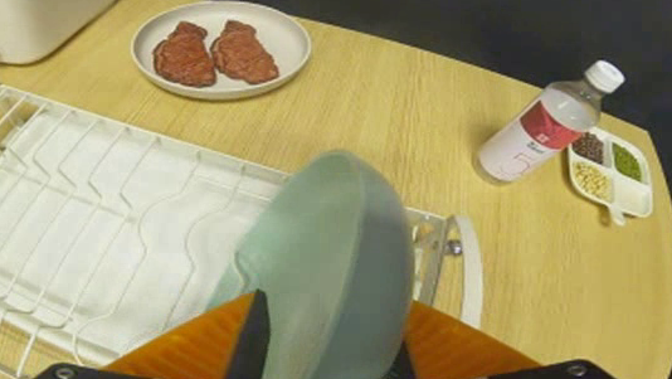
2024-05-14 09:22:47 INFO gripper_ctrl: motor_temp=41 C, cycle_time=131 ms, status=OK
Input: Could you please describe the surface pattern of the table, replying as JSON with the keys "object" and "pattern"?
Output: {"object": "table", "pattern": "wood grain"}
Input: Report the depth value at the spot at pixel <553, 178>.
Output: 0.466 m
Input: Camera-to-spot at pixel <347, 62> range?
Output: 0.488 m
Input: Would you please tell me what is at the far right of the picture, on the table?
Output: It is a small white divided dish holding what look like beans or grains of different colours.
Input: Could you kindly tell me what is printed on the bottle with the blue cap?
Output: The bottle's cap is actually white, and its label has a red band with a large pink number 5 below it.
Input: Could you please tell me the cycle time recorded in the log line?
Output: The recorded cycle time is 131 ms.
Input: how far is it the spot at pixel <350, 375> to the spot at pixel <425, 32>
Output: 0.575 m
